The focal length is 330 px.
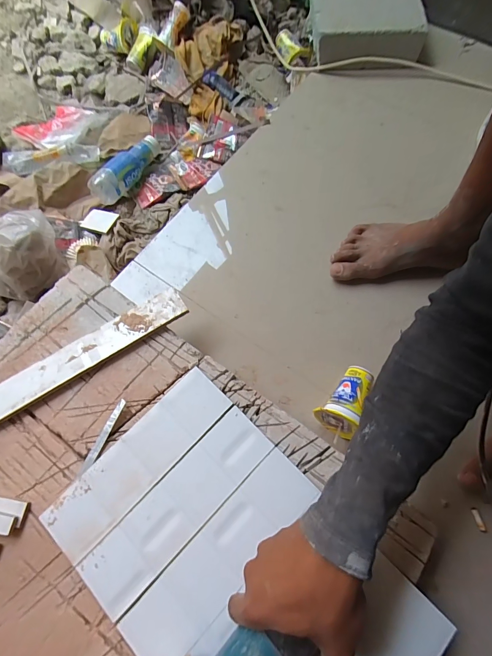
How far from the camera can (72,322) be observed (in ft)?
1.560

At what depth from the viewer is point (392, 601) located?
1.156 ft

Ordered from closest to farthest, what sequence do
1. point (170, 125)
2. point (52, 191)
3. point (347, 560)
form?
point (347, 560) → point (52, 191) → point (170, 125)

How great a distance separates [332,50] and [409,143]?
251 mm

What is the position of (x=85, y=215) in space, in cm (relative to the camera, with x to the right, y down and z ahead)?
(-33.4, -23.3, 67.9)

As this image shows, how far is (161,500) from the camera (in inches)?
15.17

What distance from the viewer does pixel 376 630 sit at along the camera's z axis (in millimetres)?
342

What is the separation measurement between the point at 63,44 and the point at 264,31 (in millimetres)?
495

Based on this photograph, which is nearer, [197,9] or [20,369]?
[20,369]

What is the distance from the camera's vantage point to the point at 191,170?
71.8 cm

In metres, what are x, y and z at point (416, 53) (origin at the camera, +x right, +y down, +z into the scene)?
(0.361, -0.581, 0.695)

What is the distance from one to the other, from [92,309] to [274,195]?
1.300ft

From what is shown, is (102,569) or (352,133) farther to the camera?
(352,133)

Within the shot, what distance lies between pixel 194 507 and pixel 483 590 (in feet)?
1.251

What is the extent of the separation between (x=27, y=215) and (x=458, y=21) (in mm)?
996

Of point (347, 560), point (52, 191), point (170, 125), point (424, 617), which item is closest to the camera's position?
point (347, 560)

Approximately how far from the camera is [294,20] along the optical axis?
2.814 feet

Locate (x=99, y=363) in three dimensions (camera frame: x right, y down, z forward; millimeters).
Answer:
(-201, 49, 448)

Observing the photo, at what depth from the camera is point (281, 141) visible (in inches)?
26.51

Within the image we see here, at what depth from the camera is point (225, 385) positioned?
1.451ft

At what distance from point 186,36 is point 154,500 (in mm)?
949

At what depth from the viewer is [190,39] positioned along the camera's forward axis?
75.4cm

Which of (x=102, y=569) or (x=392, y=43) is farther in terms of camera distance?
(x=392, y=43)
